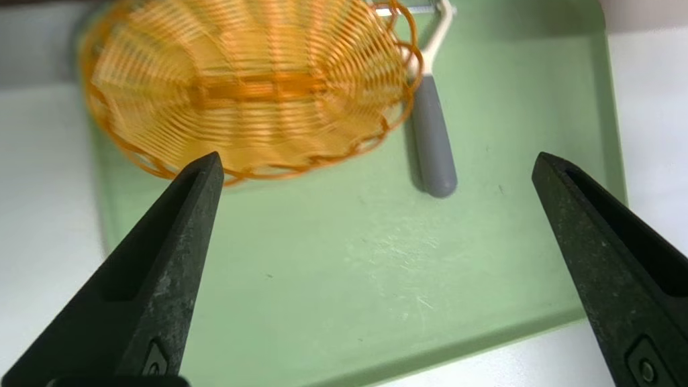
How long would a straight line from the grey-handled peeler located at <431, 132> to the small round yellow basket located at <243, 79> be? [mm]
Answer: 130 millimeters.
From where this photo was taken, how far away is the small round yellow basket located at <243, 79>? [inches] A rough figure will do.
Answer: 10 inches.
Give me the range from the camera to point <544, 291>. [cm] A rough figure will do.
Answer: 34 centimeters.
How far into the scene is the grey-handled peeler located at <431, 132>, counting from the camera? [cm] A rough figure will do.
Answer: 30 centimeters.
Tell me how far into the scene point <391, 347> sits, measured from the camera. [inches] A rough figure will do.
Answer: 12 inches.
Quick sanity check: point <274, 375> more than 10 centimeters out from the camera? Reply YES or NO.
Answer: YES.
